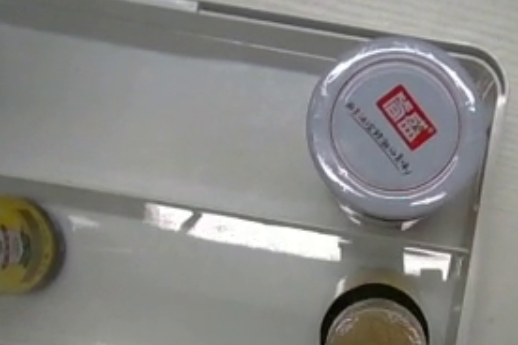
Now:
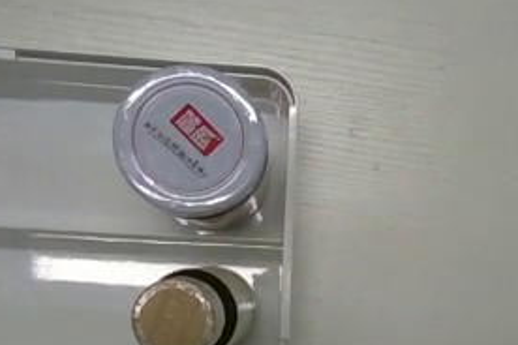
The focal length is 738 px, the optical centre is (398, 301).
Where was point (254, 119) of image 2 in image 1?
[474, 110]
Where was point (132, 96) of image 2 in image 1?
[336, 69]
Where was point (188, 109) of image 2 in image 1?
[399, 91]
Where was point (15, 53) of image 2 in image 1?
[198, 5]
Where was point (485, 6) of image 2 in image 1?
out of view
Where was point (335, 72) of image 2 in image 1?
out of view
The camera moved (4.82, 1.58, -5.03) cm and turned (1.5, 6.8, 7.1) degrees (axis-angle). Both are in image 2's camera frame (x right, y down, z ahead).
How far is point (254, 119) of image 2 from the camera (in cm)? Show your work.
Same point in image 1: (474, 110)
Lens distortion: small
Without the rotation = (474, 110) rotated by (-1.5, -6.8, -7.1) degrees = (363, 129)
Shift in x = 363 - 254 = 109 px
Pixels from centre = 363 - 398 = -35 px
Depth = (focal length * move right - pixels from centre * move ahead) / shift = (738 * 4.82 - (-35) * (-5.03)) / 109 = (3557.16 - 176.05) / 109 = 3381.11 / 109 = 31.0 cm
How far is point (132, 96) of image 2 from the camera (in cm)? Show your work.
Same point in image 1: (336, 69)
Lens distortion: small
Without the rotation = (336, 69) rotated by (-1.5, -6.8, -7.1) degrees = (220, 101)
Shift in x = 220 - 132 = 88 px
Pixels from centre = 220 - 398 = -178 px
Depth = (focal length * move right - pixels from centre * move ahead) / shift = (738 * 4.82 - (-178) * (-5.03)) / 88 = (3557.16 - 895.34) / 88 = 2661.82 / 88 = 30.2 cm
